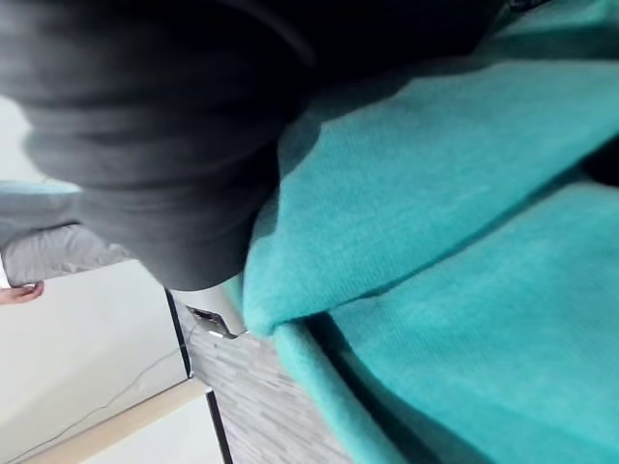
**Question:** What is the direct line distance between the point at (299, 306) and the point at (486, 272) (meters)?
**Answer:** 0.042 metres

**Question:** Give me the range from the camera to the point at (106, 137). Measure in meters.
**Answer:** 0.064 metres

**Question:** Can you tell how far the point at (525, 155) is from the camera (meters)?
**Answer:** 0.058 metres

